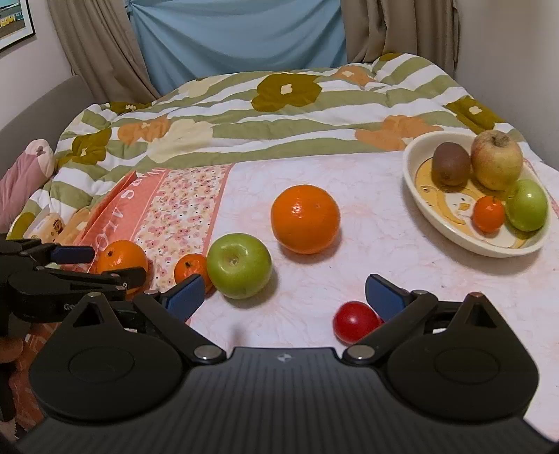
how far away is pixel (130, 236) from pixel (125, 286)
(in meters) Approximately 0.148 m
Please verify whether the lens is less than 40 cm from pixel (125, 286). Yep
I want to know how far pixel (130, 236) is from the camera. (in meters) Approximately 0.292 m
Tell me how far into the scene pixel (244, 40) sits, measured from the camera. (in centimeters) Approximately 119.8 cm
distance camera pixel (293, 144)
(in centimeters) Approximately 68.8 cm
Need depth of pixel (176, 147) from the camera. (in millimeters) Approximately 787 mm
